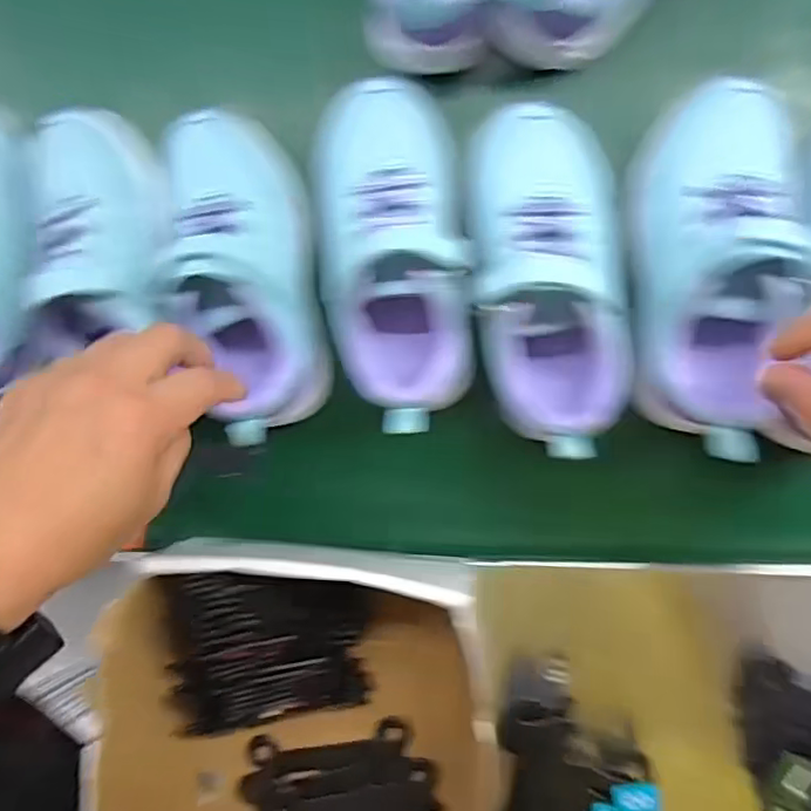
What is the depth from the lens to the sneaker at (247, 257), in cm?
38.8
